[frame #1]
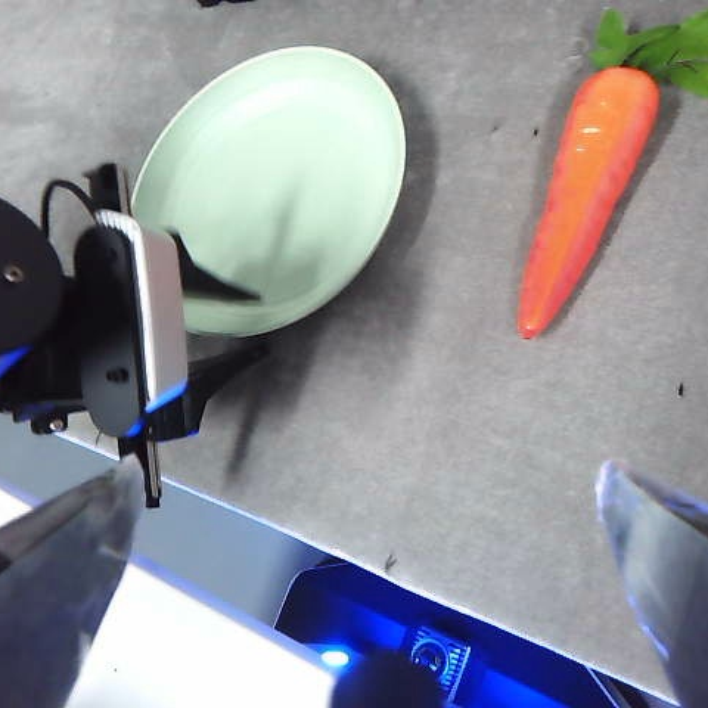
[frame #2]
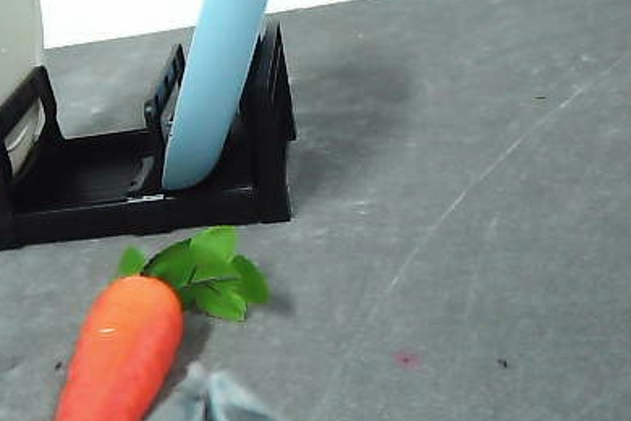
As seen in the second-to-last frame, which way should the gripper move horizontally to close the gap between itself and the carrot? Right.
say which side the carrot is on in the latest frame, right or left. Left.
